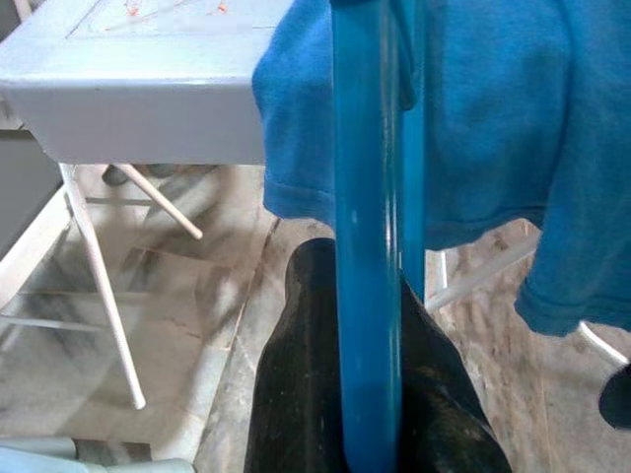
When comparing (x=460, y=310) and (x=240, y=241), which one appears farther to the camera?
(x=240, y=241)

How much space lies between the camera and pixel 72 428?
797 millimetres

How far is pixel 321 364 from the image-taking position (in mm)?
61

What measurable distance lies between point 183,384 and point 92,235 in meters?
0.36

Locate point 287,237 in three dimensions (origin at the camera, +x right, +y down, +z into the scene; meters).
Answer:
(-0.079, 0.005, 0.991)

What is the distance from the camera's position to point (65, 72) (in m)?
0.17

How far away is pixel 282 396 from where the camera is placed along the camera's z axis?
6.0 centimetres

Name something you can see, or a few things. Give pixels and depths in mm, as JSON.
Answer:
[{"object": "bar", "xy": [367, 246], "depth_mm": 53}]

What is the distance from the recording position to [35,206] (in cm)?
56.3

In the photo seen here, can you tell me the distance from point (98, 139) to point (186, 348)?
75.8 centimetres

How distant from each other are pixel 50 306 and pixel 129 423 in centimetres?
37.8

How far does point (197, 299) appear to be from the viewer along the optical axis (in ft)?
3.02

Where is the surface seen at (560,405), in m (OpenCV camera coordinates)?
(0.443, 0.312, 0.728)

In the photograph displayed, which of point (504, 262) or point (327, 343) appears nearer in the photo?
point (327, 343)

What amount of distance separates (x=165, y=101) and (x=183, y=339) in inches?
31.31

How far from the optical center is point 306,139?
140 mm

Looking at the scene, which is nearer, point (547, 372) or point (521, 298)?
point (521, 298)

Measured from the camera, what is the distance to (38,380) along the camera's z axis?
858 millimetres
